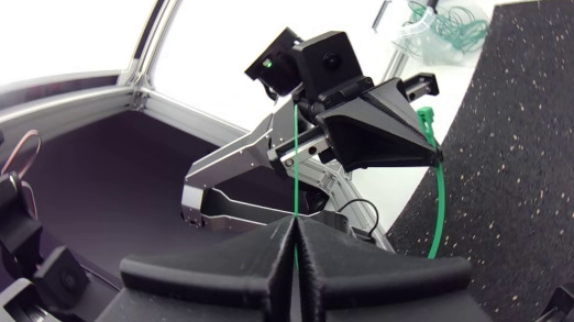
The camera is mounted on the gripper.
Range to the spot at pixel x=107, y=226 in meters?
Answer: 1.14 meters
For this image, is the camera closer to the spot at pixel x=426, y=148 or not, when compared with the spot at pixel x=131, y=81? (yes/no)
Answer: Yes
Give the depth of the spot at pixel x=473, y=15 relative to the camera. Report lengths in meters.
Answer: 0.35 meters
does the camera sit more than 1 meter from the spot at pixel x=156, y=76
(yes/no)
Answer: No
Tell me the distance between the spot at pixel x=485, y=78 and the spot at pixel x=426, y=148. Report lengths in meters.
Answer: 0.41 meters
How far off is the spot at pixel x=131, y=81 from the spot at pixel x=107, y=226 in meters?
Answer: 0.96 meters
Distance of the spot at pixel x=98, y=247 from the lens in meters?
Answer: 1.01 meters
